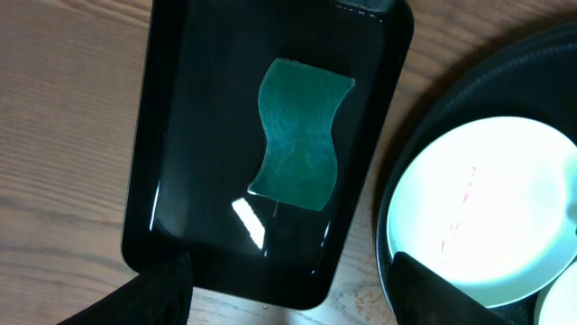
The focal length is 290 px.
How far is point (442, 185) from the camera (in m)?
0.273
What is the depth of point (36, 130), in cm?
27.2
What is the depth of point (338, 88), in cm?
23.3
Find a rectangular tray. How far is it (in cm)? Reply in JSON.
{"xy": [219, 39], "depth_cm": 25.1}
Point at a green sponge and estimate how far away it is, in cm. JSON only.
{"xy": [303, 91], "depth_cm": 23.3}
